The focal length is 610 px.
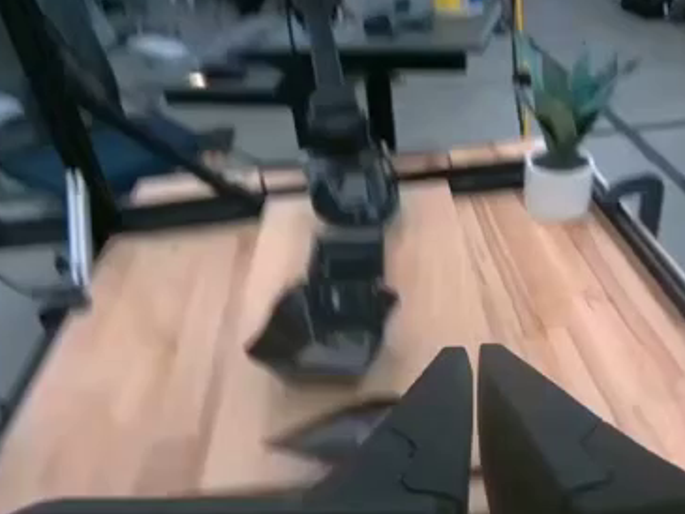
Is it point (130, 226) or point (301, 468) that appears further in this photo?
point (130, 226)

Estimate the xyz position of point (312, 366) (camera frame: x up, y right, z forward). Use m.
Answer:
(-0.071, -0.018, 0.399)

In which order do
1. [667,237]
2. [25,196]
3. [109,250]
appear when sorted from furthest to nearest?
[667,237] > [25,196] > [109,250]

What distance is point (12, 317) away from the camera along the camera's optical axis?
226.0 centimetres

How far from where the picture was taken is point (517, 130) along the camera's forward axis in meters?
2.925

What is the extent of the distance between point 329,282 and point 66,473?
0.326 meters

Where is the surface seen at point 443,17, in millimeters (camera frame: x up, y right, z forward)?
(500, 215, 1260)

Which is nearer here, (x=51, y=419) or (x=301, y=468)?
(x=301, y=468)

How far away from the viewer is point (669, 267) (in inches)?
27.12

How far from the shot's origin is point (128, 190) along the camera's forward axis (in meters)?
1.179

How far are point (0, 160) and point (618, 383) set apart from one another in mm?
2018

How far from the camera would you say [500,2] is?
51.92 inches

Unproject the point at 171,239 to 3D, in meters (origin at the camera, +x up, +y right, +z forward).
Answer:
(0.026, -0.245, 0.925)

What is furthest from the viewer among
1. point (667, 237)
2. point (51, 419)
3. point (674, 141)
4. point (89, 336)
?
point (674, 141)

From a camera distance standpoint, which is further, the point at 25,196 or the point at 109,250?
the point at 25,196

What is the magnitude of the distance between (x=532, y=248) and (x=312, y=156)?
336 millimetres

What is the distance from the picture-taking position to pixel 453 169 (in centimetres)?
97.2

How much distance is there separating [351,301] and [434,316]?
7.1 cm

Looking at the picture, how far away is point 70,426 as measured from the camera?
2.090ft

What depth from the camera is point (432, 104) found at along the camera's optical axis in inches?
131.58

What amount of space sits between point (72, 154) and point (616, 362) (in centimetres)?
74.5

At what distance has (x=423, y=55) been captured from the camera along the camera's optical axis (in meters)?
1.133

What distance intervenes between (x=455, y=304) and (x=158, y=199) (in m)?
0.664
